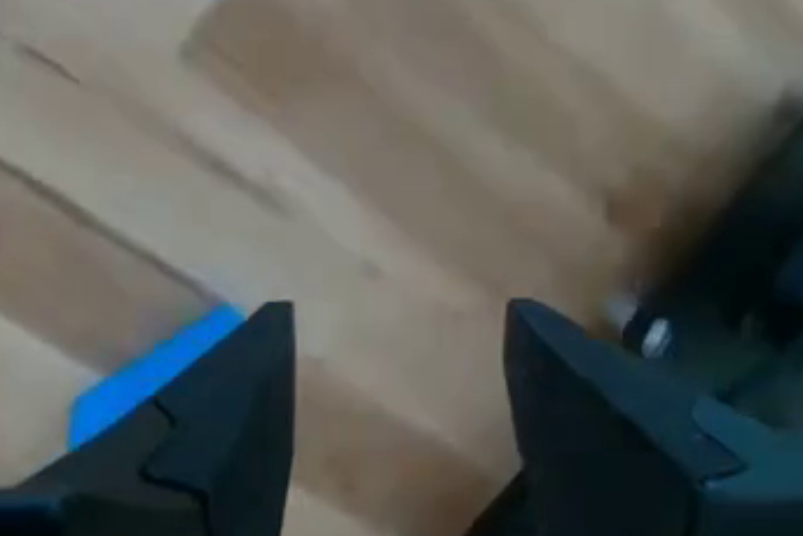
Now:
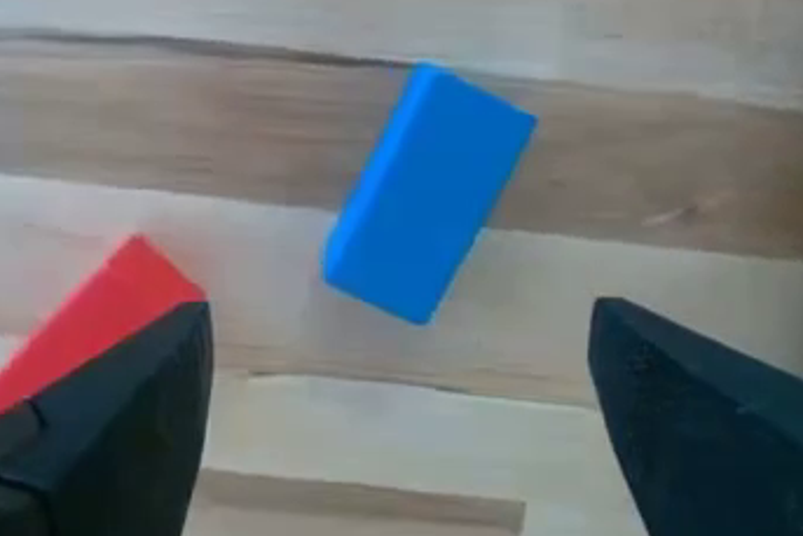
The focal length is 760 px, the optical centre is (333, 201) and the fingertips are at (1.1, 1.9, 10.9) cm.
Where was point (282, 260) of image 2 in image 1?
[31, 394]
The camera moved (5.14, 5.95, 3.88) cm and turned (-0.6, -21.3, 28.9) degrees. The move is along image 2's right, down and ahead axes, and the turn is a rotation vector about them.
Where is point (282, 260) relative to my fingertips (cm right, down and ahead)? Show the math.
Same point in image 1: (31, 394)
Lens distortion: small
Without the rotation = (31, 394) rotated by (0.6, 21.3, -28.9) degrees = (437, 424)
Disparity in y = 424 - 260 = 164 px
Pixels from centre = 424 - 201 = 223 px
Depth = (focal length × move down - pixels from centre × move ahead) / disparity = (760 × 5.95 - 223 × 3.88) / 164 = (4522 - 865.24) / 164 = 3656.76 / 164 = 22.3 cm
Right of the camera = (x - centre x) × depth / focal length = (282 - 333) × 22.3 / 760 = -1.5 cm
Down from the camera = (y - centre y) × depth / focal length = (260 - 201) × 22.3 / 760 = 1.7 cm
From the fingertips = (right, down, depth) - fingertips = (-1.5, 1.7, 22.3) - (1.1, 1.9, 10.9) = (-2.6, -0.2, 11.4) cm
Between the fingers? no
